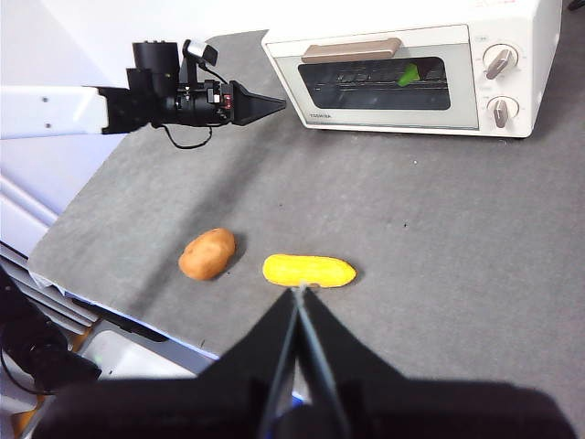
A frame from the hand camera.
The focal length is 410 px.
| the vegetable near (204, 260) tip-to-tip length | 9.2 cm |
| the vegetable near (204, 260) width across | 6.3 cm |
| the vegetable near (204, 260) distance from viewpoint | 61.7 cm |
